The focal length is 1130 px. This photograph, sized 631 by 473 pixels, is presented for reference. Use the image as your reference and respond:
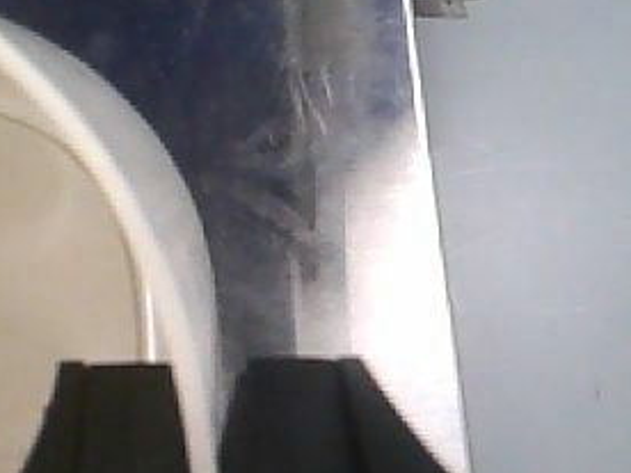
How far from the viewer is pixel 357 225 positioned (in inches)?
11.71

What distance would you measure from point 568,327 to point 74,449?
115.1 cm

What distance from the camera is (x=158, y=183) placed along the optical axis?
0.387ft

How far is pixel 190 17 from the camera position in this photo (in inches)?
12.30

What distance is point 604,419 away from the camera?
1180 millimetres

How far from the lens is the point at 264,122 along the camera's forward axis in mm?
303

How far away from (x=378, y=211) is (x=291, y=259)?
2.6 centimetres

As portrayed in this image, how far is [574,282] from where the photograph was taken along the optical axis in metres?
1.228

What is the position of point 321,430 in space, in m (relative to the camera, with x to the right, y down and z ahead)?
(0.000, 0.017, 0.101)

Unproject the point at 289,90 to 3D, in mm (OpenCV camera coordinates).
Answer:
(-7, -40, 307)

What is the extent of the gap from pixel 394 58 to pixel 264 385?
216mm

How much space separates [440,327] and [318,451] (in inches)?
7.79

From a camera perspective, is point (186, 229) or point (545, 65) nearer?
point (186, 229)

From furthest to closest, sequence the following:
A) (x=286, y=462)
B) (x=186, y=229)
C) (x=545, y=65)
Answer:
(x=545, y=65) → (x=186, y=229) → (x=286, y=462)

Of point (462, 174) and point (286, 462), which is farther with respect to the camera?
point (462, 174)

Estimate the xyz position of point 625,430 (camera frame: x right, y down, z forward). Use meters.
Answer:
(0.302, 0.189, 1.176)

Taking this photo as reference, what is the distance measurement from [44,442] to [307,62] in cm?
22.2

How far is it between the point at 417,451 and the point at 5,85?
105 millimetres

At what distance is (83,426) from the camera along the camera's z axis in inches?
3.90

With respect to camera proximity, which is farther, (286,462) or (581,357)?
(581,357)

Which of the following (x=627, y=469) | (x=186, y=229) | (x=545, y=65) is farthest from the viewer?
(x=545, y=65)

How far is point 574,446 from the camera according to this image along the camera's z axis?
3.832 feet

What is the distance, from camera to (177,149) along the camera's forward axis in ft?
0.951
